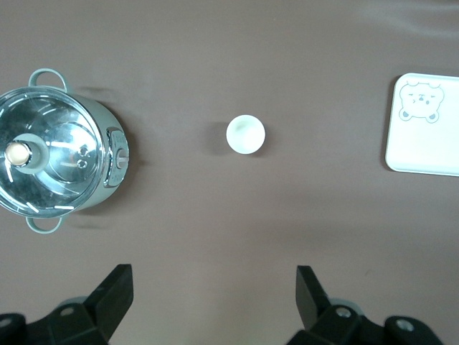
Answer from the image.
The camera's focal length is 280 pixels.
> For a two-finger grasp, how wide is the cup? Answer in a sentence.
I'd say 7.6 cm.
